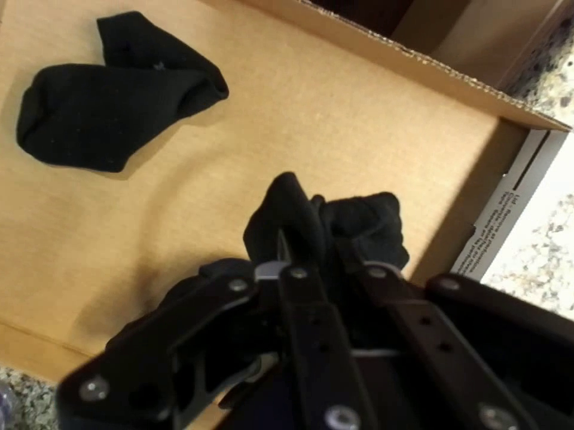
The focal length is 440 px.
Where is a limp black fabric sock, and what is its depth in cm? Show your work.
Position in the image: (97, 108)
Endpoints: (27, 152), (184, 43)
Size in the image = √((184 − 27)² + (152 − 43)²) = 191 px
Actual size ≈ 13.9 cm
Depth = focal length × actual size ÷ size in the image = 440 × 13.9 ÷ 191 = 32.0 cm
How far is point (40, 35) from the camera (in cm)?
31.6
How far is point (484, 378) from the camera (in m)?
0.078
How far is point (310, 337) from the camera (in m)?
0.093
